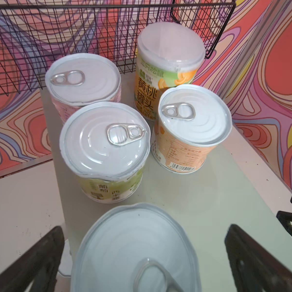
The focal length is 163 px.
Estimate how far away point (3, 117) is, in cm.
41.8
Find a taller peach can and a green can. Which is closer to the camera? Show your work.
Taller peach can: pixel (169, 50), depth ≈ 16.8 cm
Green can: pixel (104, 146), depth ≈ 13.5 cm
Comparison: 13.5 < 16.8
Closer to the camera: green can
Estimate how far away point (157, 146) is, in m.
0.186
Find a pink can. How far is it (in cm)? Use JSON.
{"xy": [82, 81], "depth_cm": 16.9}
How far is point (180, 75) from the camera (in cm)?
17.2
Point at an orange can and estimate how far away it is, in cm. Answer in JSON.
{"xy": [191, 121], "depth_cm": 16.0}
